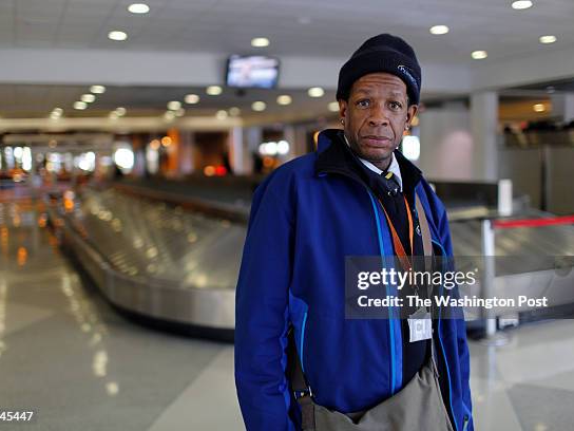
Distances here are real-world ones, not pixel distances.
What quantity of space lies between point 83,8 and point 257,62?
446cm

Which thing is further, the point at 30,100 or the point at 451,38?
the point at 30,100

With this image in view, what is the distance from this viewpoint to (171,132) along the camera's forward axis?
32.6m

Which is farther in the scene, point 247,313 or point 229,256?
point 229,256

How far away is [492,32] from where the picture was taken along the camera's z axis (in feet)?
33.4

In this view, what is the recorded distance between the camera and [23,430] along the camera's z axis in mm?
3846

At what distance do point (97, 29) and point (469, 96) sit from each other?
9.74m

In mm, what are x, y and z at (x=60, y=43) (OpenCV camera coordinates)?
(-3707, -2808, 10227)

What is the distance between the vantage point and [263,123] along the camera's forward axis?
28.2m

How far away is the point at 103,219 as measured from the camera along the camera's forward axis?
11750 millimetres

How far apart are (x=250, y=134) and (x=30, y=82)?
19761mm

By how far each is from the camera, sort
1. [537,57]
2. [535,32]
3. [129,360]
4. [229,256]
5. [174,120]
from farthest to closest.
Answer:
[174,120]
[537,57]
[535,32]
[229,256]
[129,360]

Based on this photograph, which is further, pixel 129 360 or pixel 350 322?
pixel 129 360

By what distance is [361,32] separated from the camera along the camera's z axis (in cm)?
992

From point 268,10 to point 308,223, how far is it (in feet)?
24.2

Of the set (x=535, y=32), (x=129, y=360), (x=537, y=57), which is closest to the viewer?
(x=129, y=360)

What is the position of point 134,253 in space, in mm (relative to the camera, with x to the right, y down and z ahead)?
(-1860, 457, 7617)

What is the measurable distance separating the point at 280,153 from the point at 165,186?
52.5ft

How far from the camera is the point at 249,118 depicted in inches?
1097

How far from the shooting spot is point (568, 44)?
1155cm

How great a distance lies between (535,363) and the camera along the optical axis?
4.89 m

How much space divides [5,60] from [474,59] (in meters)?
9.17

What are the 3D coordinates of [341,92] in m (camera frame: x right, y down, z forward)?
(0.14, -0.32, 1.63)
